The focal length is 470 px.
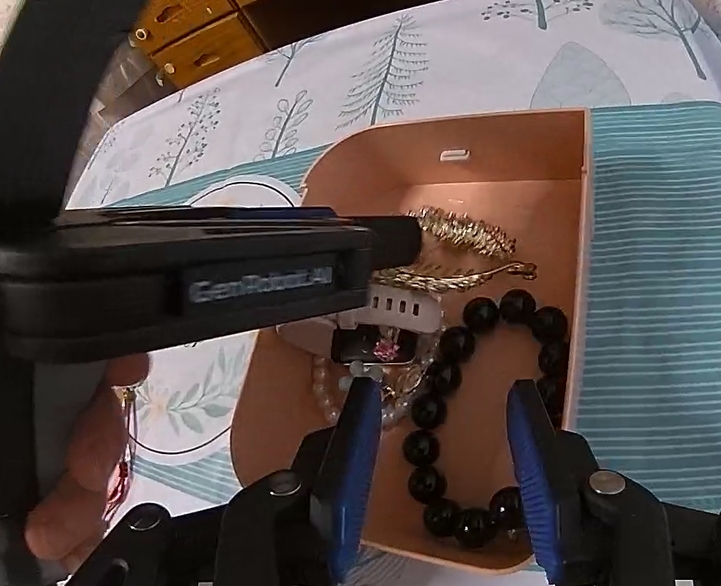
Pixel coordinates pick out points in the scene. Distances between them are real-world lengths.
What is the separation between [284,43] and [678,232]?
0.98 metres

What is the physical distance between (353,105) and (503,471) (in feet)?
0.86

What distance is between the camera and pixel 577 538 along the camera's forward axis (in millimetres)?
62

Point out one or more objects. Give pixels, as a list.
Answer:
- peach plastic box [581,244]

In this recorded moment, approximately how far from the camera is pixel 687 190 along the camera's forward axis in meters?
0.18

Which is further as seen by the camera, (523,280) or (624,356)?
(523,280)

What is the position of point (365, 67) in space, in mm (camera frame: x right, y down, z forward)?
(-1, -175, 338)

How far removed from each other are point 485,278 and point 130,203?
1.197 feet

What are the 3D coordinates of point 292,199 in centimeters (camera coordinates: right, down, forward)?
(-4.6, -6.1, 30.3)

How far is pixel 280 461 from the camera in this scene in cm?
19.7

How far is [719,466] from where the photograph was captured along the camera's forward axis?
0.428 ft

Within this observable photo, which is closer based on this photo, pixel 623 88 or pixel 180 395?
pixel 623 88

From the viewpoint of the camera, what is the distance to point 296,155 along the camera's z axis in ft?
1.06

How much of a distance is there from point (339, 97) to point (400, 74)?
5.0 centimetres

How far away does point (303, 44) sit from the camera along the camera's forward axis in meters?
0.40

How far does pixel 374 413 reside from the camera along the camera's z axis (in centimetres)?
10.6

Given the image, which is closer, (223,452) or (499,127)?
(499,127)

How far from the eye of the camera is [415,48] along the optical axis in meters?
0.32
